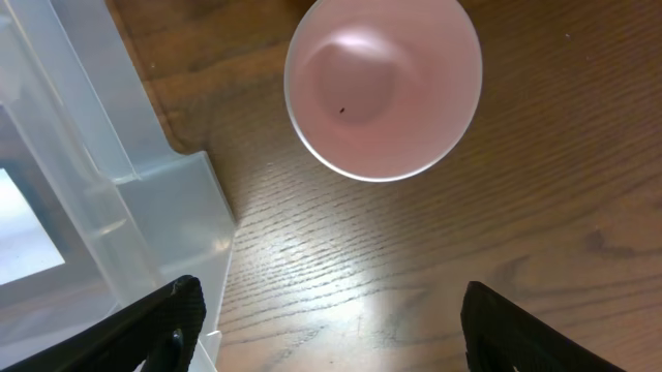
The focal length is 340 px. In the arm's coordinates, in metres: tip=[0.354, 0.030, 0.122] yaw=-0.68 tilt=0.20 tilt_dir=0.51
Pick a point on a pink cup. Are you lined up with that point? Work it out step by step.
Pink cup: pixel (385, 65)
Where the gripper would land: (314, 188)
Offset right in the picture: about 0.044 m
Offset up in the picture: about 0.078 m
Picture right, in the arm's axes = (cos(yaw), sin(yaw)) = (cos(-0.68), sin(-0.68)) = (0.778, -0.629)
Picture up, in the arm's axes = (-sin(yaw), cos(yaw)) = (0.629, 0.778)
Move = offset right * picture right + offset up * picture up = 0.044 * (0.778, -0.629) + 0.078 * (0.629, 0.778) = (0.083, 0.033) m
Target = tip + move = (0.354, 0.030) + (0.083, 0.033) = (0.437, 0.063) m
Distance to move = sqrt(0.083^2 + 0.033^2) = 0.089 m
Lined up (within 0.02 m)? 0.089 >= 0.02, so no
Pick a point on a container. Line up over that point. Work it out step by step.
Container: pixel (118, 223)
Where the gripper would land: (314, 188)
Offset right in the picture: about -0.132 m
Offset up in the picture: about -0.023 m
Picture right, in the arm's axes = (cos(yaw), sin(yaw)) = (cos(-0.68), sin(-0.68)) = (0.778, -0.629)
Picture up, in the arm's axes = (-sin(yaw), cos(yaw)) = (0.629, 0.778)
Move = offset right * picture right + offset up * picture up = -0.132 * (0.778, -0.629) + (-0.023) * (0.629, 0.778) = (-0.117, 0.065) m
Target = tip + move = (0.354, 0.030) + (-0.117, 0.065) = (0.237, 0.095) m
Distance to move = sqrt((-0.117)^2 + 0.065^2) = 0.134 m
Lined up before the move (within 0.02 m)? 0.134 >= 0.02, so no
